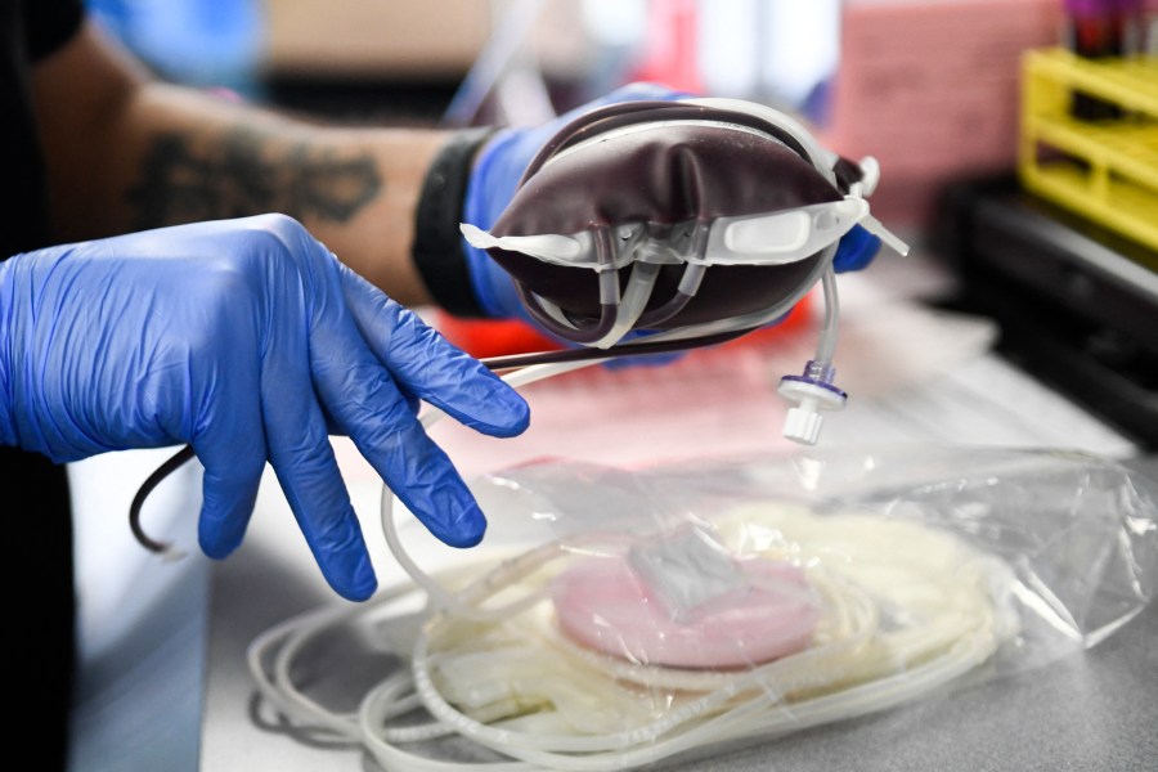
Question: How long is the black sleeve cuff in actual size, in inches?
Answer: 2.9

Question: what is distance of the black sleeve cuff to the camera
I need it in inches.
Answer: 29.1

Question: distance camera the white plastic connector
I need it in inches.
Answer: 21.7

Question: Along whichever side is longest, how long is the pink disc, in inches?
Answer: 3.2

